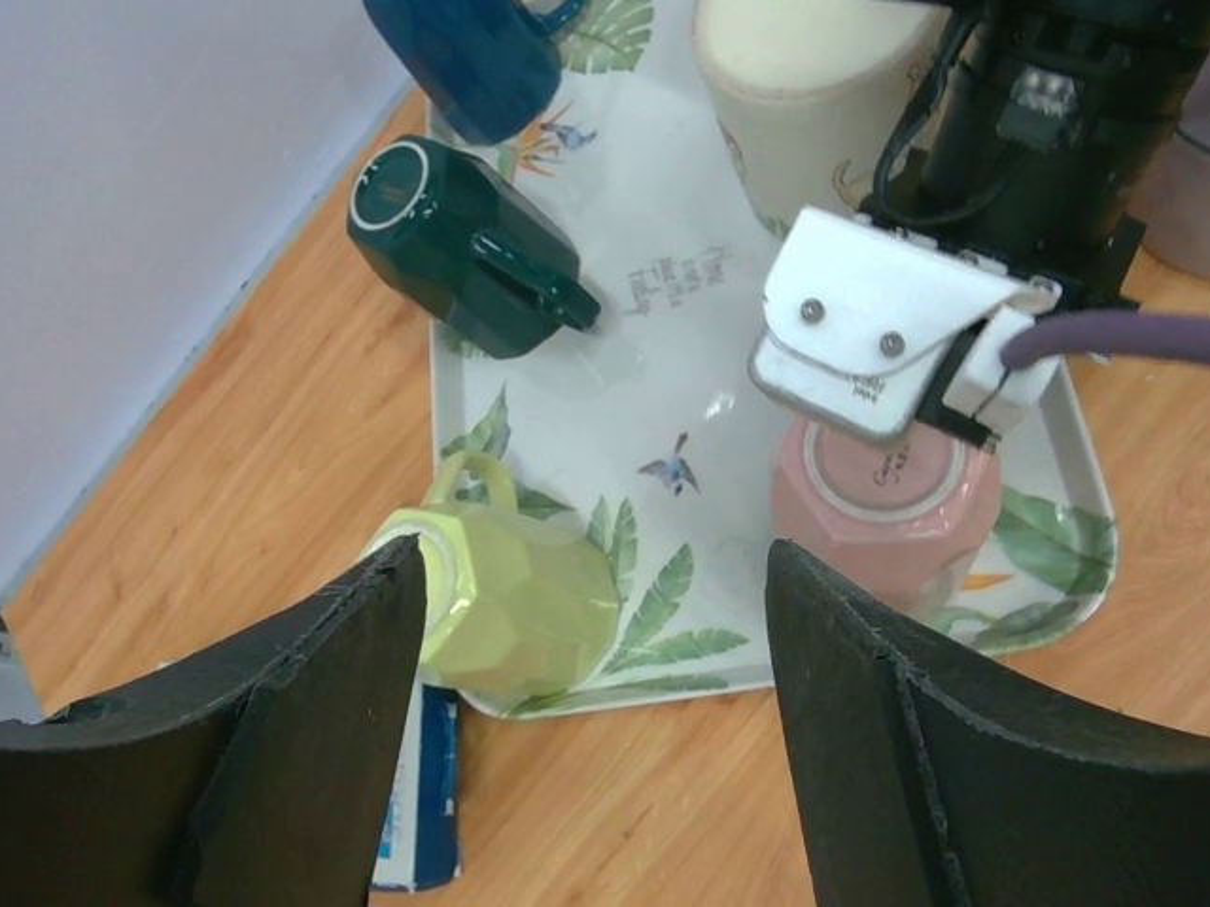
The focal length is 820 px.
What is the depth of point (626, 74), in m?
0.494
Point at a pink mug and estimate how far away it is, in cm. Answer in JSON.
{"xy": [887, 496], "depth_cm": 25.3}
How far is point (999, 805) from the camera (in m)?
0.065
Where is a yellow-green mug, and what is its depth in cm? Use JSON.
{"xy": [513, 605], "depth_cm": 32.2}
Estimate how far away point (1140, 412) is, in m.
0.332
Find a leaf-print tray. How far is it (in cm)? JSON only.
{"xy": [636, 378], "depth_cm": 42.8}
